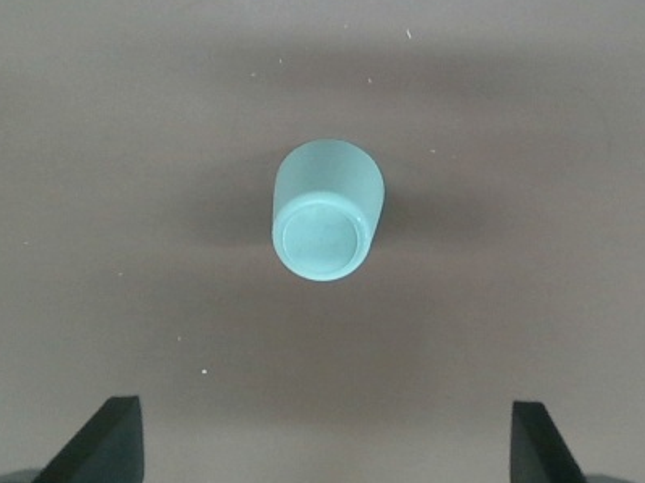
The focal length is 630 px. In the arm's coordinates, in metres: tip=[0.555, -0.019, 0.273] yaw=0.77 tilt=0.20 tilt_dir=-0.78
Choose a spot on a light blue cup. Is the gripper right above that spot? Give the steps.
Light blue cup: pixel (328, 193)
Where the gripper would land: (350, 164)
Gap right in the image ~ -0.012 m
Gap up in the image ~ -0.004 m
Image right, in the arm's axes = (cos(yaw), sin(yaw)) = (cos(0.77), sin(0.77)) = (0.718, 0.696)
Image up, in the arm's axes = (-sin(yaw), cos(yaw)) = (-0.696, 0.718)
Move = gap right * image right + gap up * image up = -0.012 * (0.718, 0.696) + (-0.004) * (-0.696, 0.718) = (-0.006, -0.011) m
Goal = tip + move = (0.555, -0.019) + (-0.006, -0.011) = (0.549, -0.030) m
Length of the move = sqrt((-0.006)**2 + (-0.011)**2) = 0.013 m
Lined up (within 0.02 m)? 0.013 < 0.02, so yes
